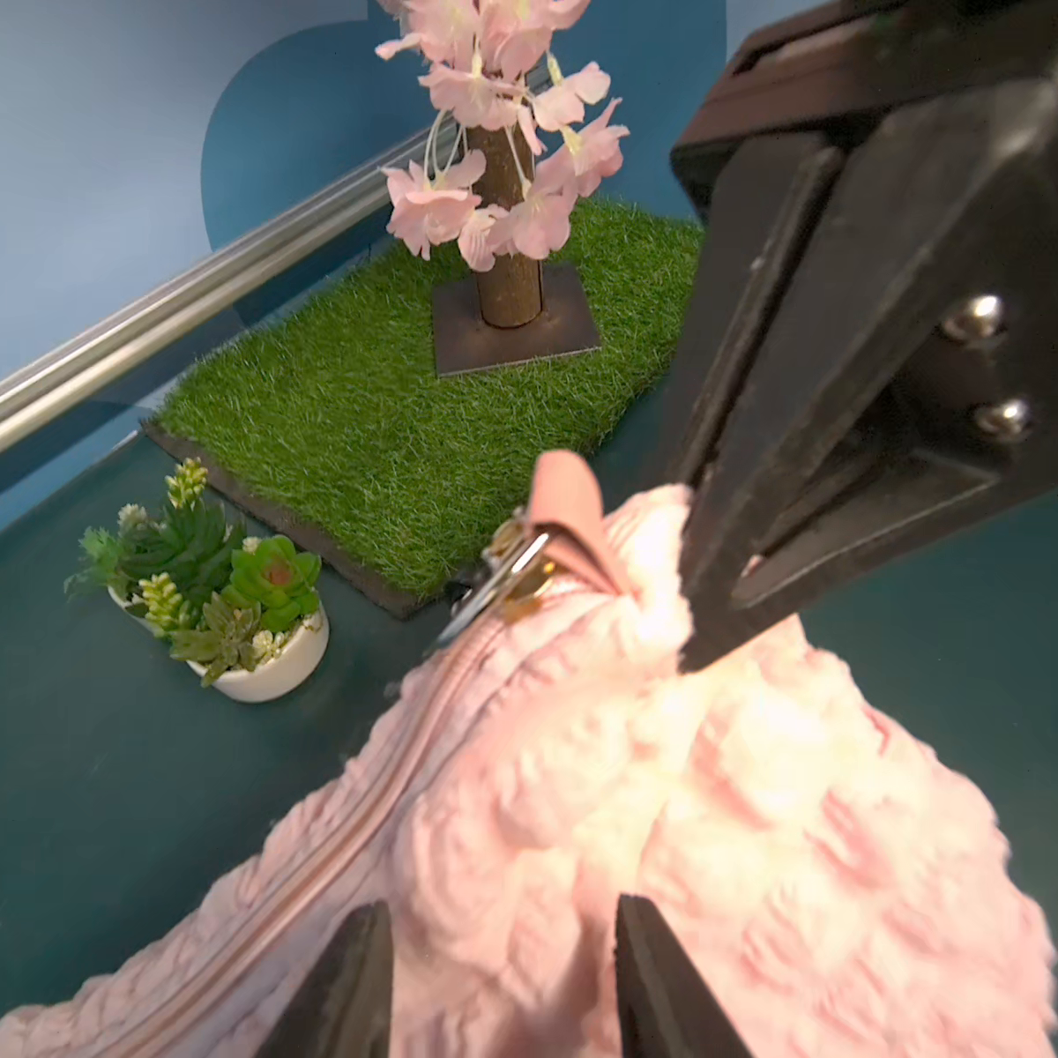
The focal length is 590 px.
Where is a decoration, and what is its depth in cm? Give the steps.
Pixel: (494, 200)
Edge pixels: (388, 188), (613, 174)
Apparent size = √((613 - 388)² + (188 - 174)²) = 225 px
Real size ≈ 9.7 cm
Depth = focal length × real size / apparent size = 590 × 9.7 / 225 = 25.4 cm
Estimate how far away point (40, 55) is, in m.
0.39
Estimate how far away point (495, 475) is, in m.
0.42
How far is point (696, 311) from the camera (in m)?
0.10
